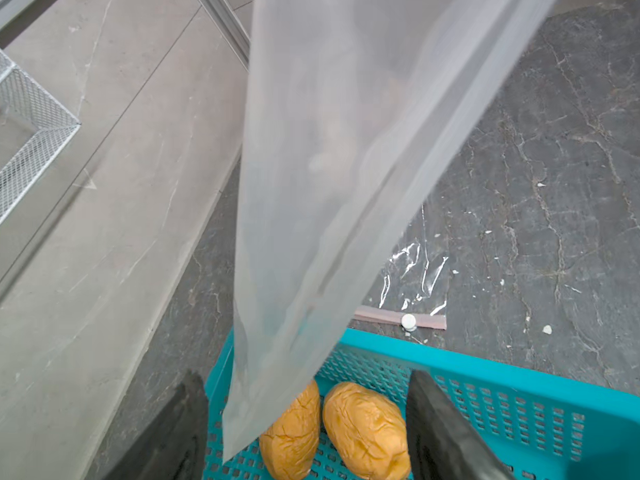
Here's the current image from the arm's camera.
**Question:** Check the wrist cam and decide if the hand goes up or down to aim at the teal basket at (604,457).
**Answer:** down

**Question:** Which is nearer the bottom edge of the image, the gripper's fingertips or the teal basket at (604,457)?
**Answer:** The teal basket at (604,457)

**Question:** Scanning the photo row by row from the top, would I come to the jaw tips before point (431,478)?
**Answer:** Yes

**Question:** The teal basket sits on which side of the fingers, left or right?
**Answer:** right

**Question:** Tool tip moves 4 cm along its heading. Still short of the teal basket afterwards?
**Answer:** Yes

